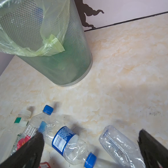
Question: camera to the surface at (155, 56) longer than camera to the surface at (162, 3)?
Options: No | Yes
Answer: No

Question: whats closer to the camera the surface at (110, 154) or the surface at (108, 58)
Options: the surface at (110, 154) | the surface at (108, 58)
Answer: the surface at (110, 154)

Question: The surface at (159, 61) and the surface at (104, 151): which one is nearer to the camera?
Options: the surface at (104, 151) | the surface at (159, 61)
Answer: the surface at (104, 151)

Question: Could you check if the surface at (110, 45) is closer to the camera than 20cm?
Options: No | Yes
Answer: No

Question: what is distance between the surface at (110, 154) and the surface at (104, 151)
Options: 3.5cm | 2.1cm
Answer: 3.5cm

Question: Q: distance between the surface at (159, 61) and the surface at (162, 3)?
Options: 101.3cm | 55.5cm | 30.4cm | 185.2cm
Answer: 30.4cm

